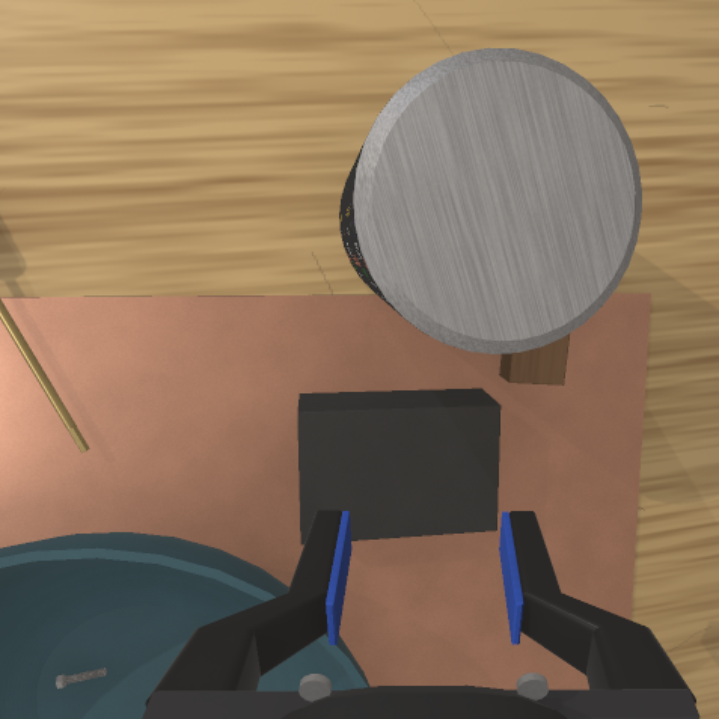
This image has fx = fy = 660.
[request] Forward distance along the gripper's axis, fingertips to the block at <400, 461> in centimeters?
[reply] about 7.8cm
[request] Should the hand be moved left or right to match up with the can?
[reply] right
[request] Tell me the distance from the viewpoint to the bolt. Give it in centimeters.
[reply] about 26.2cm
